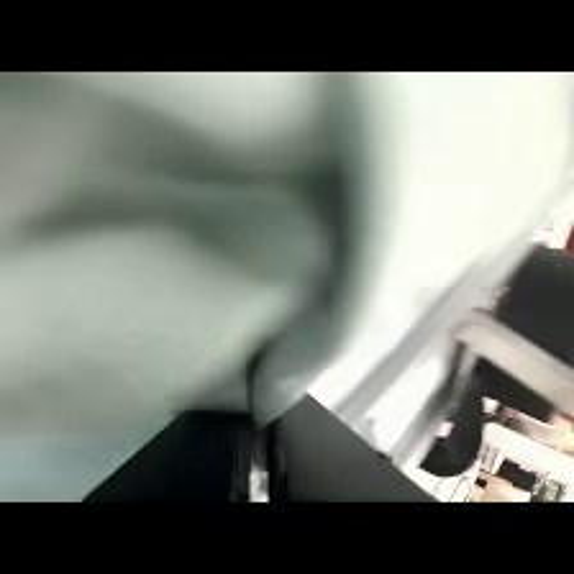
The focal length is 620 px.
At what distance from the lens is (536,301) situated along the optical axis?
45.9 cm

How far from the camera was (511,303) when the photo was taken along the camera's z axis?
470mm

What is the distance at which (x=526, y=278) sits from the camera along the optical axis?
1.534 ft

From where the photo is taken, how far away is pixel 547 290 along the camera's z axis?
0.456m
